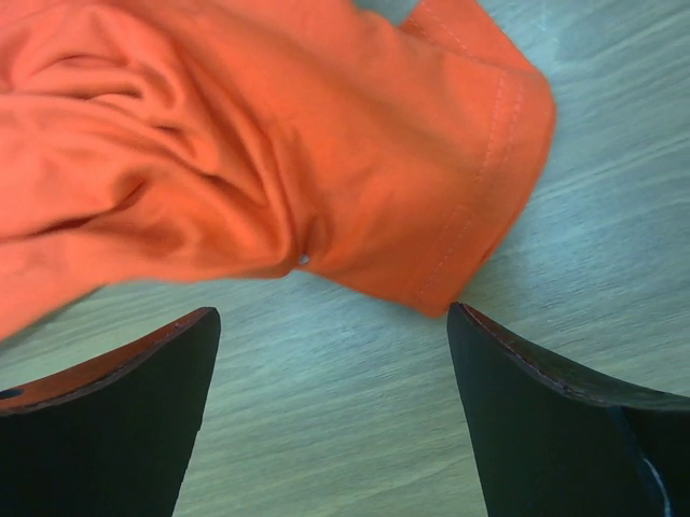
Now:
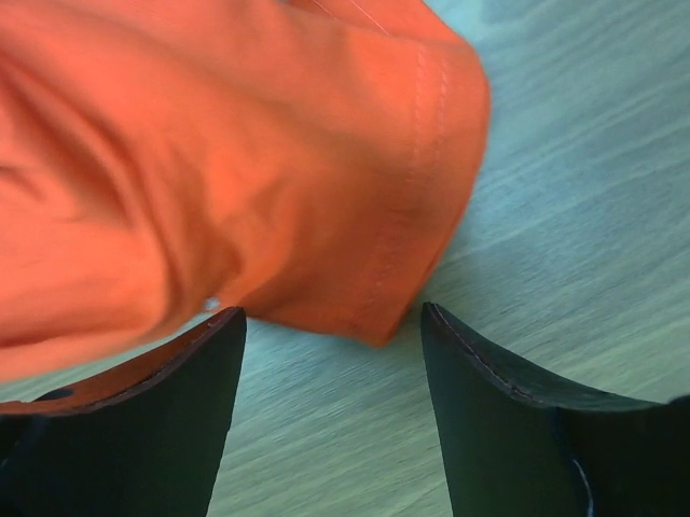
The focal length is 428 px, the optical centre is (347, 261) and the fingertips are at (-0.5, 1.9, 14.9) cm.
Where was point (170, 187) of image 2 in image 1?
[288, 161]
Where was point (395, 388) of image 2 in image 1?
[439, 360]
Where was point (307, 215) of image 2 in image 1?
[388, 199]
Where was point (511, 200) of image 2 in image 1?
[563, 210]
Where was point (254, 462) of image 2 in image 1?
[307, 409]
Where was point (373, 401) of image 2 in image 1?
[419, 369]
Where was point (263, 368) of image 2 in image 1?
[330, 327]
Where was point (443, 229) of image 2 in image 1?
[501, 225]
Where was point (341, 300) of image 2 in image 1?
[407, 274]
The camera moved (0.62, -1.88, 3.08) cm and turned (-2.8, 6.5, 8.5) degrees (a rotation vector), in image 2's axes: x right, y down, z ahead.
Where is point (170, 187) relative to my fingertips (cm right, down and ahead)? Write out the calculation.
Match in image 1: (288, 161)
Lens distortion: small
Corrected for the turn = (288, 161) rotated by (2.8, -6.5, -8.5) degrees = (220, 150)
Shift in x = 220 - 170 = 50 px
Pixels from centre = 220 - 347 = -127 px
Depth = (focal length × move right - pixels from centre × move ahead) / shift = (428 × 0.62 - (-127) × 3.08) / 50 = (265.36 - (-391.16)) / 50 = 656.52 / 50 = 13.1 cm
Right of the camera = (x - centre x) × depth / focal length = (170 - 347) × 13.1 / 428 = -5.4 cm
Down from the camera = (y - centre y) × depth / focal length = (187 - 261) × 13.1 / 428 = -2.3 cm
Offset = (right, down, depth) - fingertips = (-5.4, -2.3, 13.1) - (-0.5, 1.9, 14.9) = (-4.9, -4.2, -1.8) cm
Is that point where the fingertips would close? no
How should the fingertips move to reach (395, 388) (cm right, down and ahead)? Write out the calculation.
Match in image 1: (439, 360)
Lens distortion: small
Corrected for the turn = (439, 360) rotated by (2.8, -6.5, -8.5) degrees = (400, 326)
Shift in y = 326 - 388 = -62 px
Pixels from centre = 326 - 261 = 65 px
Depth = (focal length × move down - pixels from centre × move ahead) / shift = (428 × (-1.88) - 65 × 3.08) / (-62) = (-804.64 - 200.2) / (-62) = -1004.84 / (-62) = 16.2 cm
Right of the camera = (x - centre x) × depth / focal length = (395 - 347) × 16.2 / 428 = 1.8 cm
Down from the camera = (y - centre y) × depth / focal length = (388 - 261) × 16.2 / 428 = 4.8 cm
Offset = (right, down, depth) - fingertips = (1.8, 4.8, 16.2) - (-0.5, 1.9, 14.9) = (2.3, 2.9, 1.3) cm
Is that point where the fingertips would close? no
